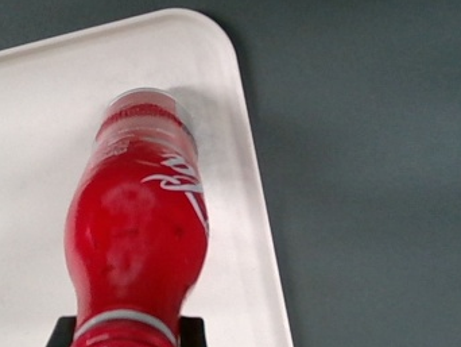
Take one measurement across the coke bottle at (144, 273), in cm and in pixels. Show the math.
Physical span ≈ 4.0 cm
Endpoints: (69, 273), (199, 274)
Span in pixels = √((199 − 69)² + (274 − 273)²) = 130 px
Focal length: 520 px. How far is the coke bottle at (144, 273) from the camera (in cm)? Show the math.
Distance = focal length × physical span / span in pixels = 520 × 4.0 / 130 = 16.0 cm
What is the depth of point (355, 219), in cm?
31.1
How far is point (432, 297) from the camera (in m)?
0.318
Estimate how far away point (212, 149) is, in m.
0.308
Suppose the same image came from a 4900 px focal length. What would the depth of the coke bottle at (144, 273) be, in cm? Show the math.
Distance = focal length × physical span / span in pixels = 4900 × 4.0 / 130 = 150.8 cm
